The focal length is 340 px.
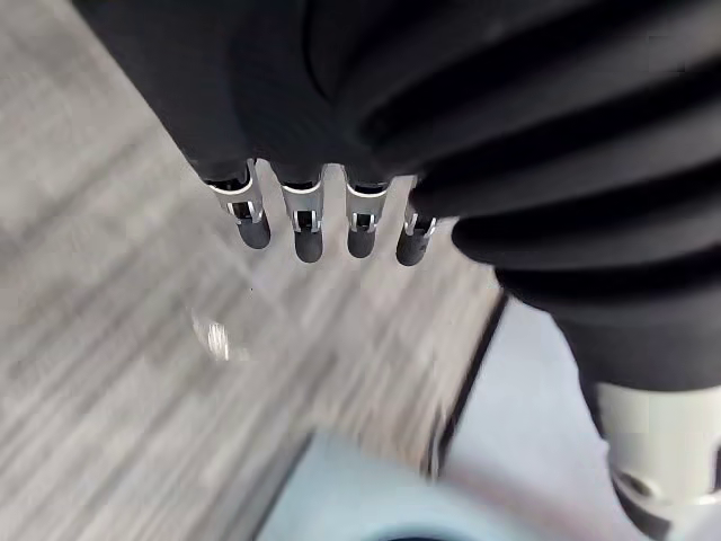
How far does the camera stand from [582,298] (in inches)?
2.38

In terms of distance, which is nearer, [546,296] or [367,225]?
[546,296]

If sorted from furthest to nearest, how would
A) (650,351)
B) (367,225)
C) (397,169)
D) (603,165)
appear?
(367,225) → (650,351) → (397,169) → (603,165)

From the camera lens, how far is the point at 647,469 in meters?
0.120

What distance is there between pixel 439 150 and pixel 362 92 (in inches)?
0.59

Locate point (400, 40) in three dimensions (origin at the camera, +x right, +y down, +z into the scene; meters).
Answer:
(0.004, -0.032, 0.045)

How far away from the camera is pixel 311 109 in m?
0.065

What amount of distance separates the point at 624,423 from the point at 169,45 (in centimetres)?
16.1

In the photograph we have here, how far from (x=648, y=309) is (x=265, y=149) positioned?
0.087 metres

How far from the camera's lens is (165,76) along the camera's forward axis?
0.213ft

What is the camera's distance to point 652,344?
8.8cm

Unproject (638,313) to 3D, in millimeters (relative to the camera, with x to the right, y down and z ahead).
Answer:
(44, 5, 56)

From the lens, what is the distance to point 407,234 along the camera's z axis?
0.152 m

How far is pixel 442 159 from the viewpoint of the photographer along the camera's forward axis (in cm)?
5.8

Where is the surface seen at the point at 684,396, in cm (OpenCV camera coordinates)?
(9.3, 3.4, 10.0)

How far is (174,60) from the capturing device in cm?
6.2

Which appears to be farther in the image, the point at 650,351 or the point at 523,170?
the point at 650,351

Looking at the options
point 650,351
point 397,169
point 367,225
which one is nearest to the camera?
point 397,169

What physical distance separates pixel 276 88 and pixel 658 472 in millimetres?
167

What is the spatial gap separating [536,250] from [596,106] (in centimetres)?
2.3

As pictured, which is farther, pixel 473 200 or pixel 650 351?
pixel 650 351

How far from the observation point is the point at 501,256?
68mm

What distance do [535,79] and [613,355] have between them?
0.073 metres
